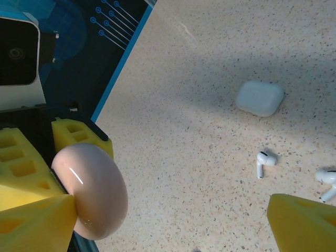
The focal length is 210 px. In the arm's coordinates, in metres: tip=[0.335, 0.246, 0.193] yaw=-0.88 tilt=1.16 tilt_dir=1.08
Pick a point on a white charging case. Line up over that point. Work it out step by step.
White charging case: at (260, 97)
Going straight down, the gripper lands at: (289, 231)
Gap right in the picture: about 0.015 m, after correcting for the viewing angle (in raw pixels, the point is left of the landing spot)
Gap up in the picture: about 0.153 m
Picture right, in the arm's axes = (cos(yaw), sin(yaw)) = (cos(-0.88), sin(-0.88)) = (0.637, -0.771)
Picture up, in the arm's axes = (-sin(yaw), cos(yaw)) = (0.771, 0.637)
Move = gap right * picture right + gap up * picture up = 0.015 * (0.637, -0.771) + 0.153 * (0.771, 0.637) = (0.128, 0.086) m
New position = tip + move = (0.335, 0.246) + (0.128, 0.086) = (0.463, 0.332) m
Length of the move = sqrt(0.128^2 + 0.086^2) = 0.154 m
Lined up before moving (within 0.02 m)? 0.154 >= 0.02, so no
